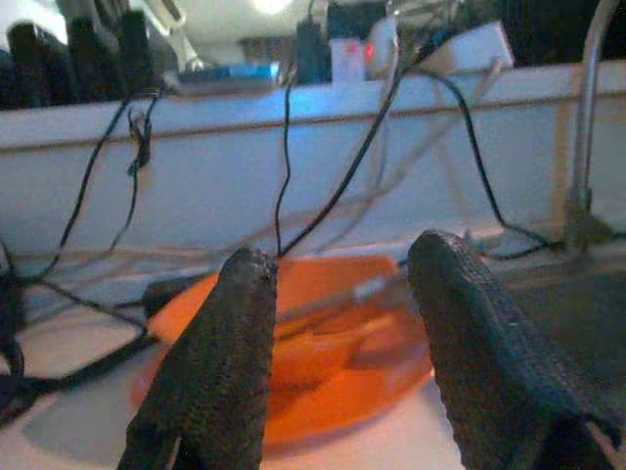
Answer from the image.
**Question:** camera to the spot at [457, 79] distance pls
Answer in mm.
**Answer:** Approx. 449 millimeters

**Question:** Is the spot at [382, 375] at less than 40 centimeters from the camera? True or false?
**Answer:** True

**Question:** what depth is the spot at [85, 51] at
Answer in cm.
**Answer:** Approx. 47.4 centimeters

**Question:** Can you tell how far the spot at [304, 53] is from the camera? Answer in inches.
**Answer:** Approx. 19.9 inches

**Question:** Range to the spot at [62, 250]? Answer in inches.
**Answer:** Approx. 17.9 inches

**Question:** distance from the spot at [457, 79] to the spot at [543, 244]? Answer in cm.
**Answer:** Approx. 24.4 centimeters

